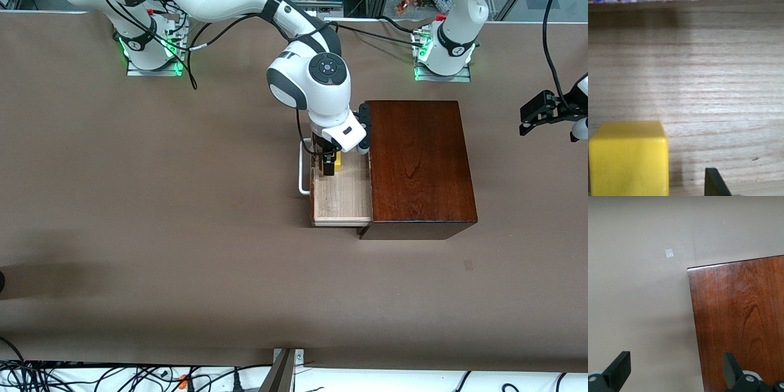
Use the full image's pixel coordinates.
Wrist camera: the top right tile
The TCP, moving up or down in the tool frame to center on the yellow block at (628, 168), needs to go 1.0 centimetres up.
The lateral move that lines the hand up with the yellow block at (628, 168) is 0.6 centimetres to the left.
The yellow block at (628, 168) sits 15.1 centimetres from the camera.
